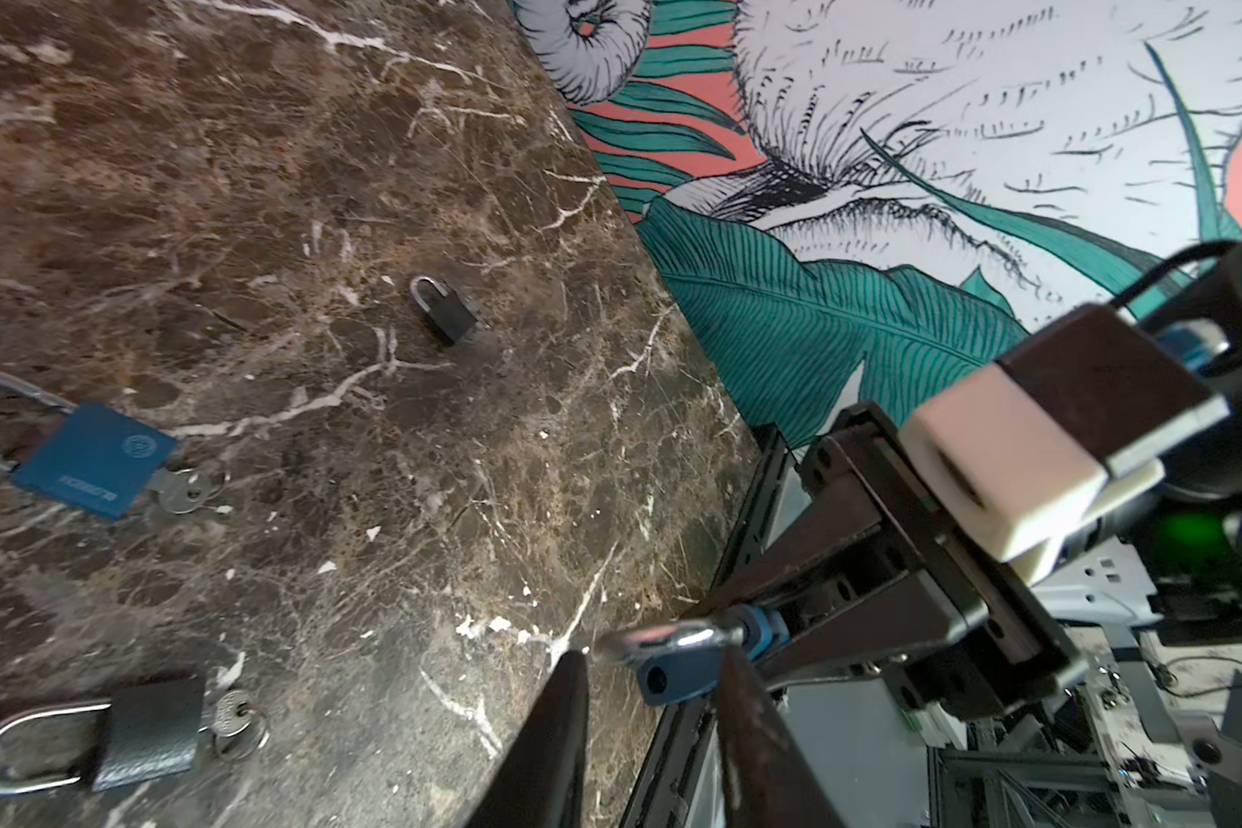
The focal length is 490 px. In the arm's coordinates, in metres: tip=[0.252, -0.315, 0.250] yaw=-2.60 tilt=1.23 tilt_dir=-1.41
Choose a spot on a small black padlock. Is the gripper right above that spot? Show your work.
Small black padlock: at (448, 312)
Spot straight below the gripper: (264, 726)
Error right in the picture ≈ 0.024 m
Error up in the picture ≈ 0.241 m
Picture right, in the arm's axes = (cos(yaw), sin(yaw)) = (cos(-2.60), sin(-2.60)) = (-0.857, -0.516)
Picture up, in the arm's axes = (-sin(yaw), cos(yaw)) = (0.516, -0.857)
Move = error right * picture right + error up * picture up = 0.024 * (-0.857, -0.516) + 0.241 * (0.516, -0.857) = (0.104, -0.219) m
Goal = tip + move = (0.252, -0.315) + (0.104, -0.219) = (0.356, -0.534) m
Distance to move = sqrt(0.104^2 + (-0.219)^2) = 0.242 m
Lined up (within 0.02 m)? 0.242 >= 0.02, so no
